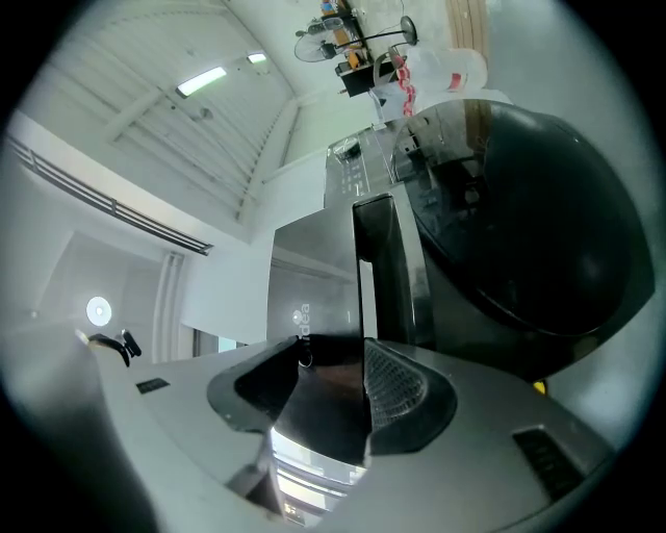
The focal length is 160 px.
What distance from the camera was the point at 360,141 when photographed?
1.071ft

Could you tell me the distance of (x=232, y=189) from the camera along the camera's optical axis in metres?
1.979

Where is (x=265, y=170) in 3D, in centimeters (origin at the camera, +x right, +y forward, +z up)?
(-118.0, 239.4, 162.6)

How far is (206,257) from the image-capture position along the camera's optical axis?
94.70 inches

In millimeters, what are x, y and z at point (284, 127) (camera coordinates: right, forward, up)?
(-1186, 3030, 3297)

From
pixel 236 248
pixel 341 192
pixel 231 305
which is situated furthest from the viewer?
pixel 236 248

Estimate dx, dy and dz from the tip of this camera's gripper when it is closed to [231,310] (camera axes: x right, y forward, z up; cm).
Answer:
(-125.0, 159.6, -53.3)

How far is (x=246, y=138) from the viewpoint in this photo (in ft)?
7.236

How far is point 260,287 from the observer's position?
5.223 ft

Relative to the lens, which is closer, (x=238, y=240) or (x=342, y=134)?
(x=238, y=240)

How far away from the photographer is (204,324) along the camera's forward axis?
1.912 meters

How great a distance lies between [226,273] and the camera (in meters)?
1.966

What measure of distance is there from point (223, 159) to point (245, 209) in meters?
0.860

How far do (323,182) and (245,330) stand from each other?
6.154ft

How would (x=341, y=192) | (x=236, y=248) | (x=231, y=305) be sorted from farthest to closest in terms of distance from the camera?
1. (x=236, y=248)
2. (x=231, y=305)
3. (x=341, y=192)

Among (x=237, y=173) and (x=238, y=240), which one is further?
(x=237, y=173)

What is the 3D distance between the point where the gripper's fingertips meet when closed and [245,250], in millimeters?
2159

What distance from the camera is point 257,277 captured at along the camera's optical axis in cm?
166.0

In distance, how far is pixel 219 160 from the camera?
173.6cm

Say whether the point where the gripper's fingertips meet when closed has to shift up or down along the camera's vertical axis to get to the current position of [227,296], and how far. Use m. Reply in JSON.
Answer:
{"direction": "down", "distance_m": 0.378}

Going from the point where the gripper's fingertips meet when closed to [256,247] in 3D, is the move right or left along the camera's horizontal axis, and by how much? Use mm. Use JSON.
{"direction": "left", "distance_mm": 944}

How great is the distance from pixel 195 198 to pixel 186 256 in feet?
8.643

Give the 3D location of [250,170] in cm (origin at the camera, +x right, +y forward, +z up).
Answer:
(-144.1, 231.2, 161.4)

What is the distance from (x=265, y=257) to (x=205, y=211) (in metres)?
0.844

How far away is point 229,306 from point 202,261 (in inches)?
57.75

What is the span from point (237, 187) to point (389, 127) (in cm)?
252.6

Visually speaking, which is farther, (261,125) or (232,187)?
(261,125)
